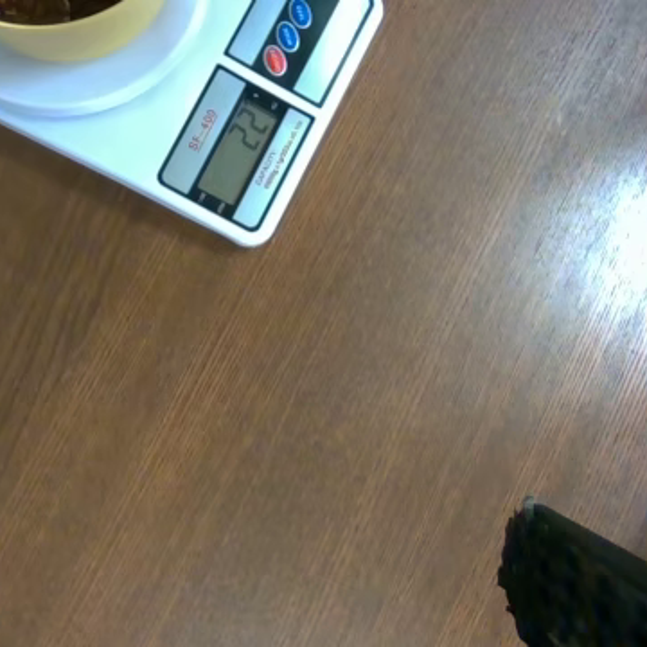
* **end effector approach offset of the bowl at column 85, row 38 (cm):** 19.7
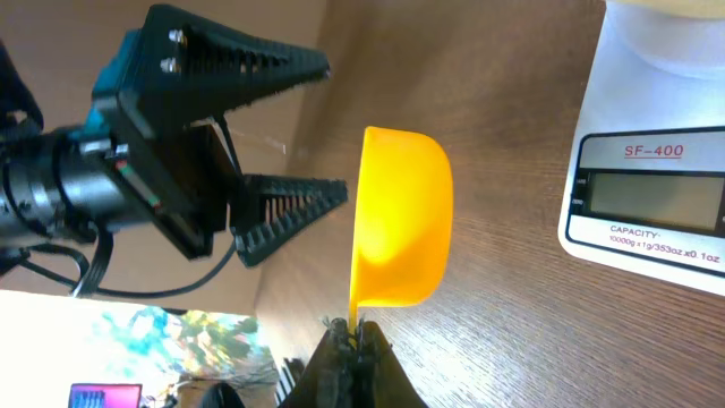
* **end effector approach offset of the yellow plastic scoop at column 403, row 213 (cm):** 2.3
